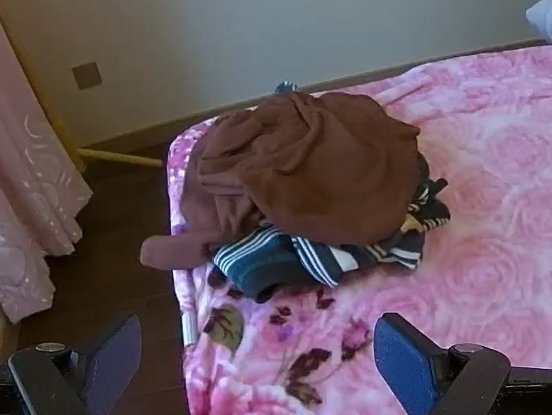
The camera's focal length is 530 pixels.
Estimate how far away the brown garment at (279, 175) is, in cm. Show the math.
Physical span: about 31.3 cm
Endpoints: (183, 188), (417, 157)
Apparent span = sqrt((417 - 183)^2 + (188 - 157)^2) = 236 px
Depth = focal length * physical span / apparent span = 530 * 31.3 / 236 = 70.3 cm
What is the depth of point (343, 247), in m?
0.596
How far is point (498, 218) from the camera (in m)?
0.655
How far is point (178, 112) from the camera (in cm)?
192.0
